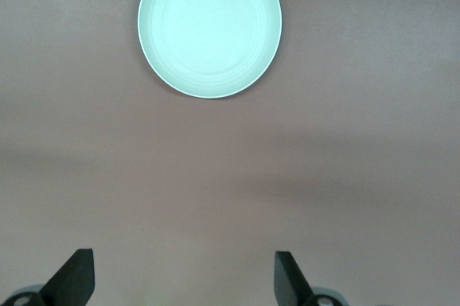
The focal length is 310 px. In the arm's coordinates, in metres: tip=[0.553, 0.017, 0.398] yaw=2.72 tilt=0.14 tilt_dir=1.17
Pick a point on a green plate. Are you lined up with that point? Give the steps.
Green plate: pixel (209, 11)
Where the gripper would land: (197, 122)
Error right in the picture ≈ 0.023 m
Error up in the picture ≈ 0.183 m
Picture right, in the arm's axes = (cos(yaw), sin(yaw)) = (cos(2.72), sin(2.72)) = (-0.912, 0.409)
Picture up, in the arm's axes = (-sin(yaw), cos(yaw)) = (-0.409, -0.912)
Move = error right · picture right + error up · picture up = 0.023 · (-0.912, 0.409) + 0.183 · (-0.409, -0.912) = (-0.096, -0.157) m
Target = tip + move = (0.553, 0.017) + (-0.096, -0.157) = (0.457, -0.140) m
Length of the move = √((-0.096)² + (-0.157)²) = 0.184 m
Lined up (within 0.02 m)? 0.184 ≥ 0.02, so no
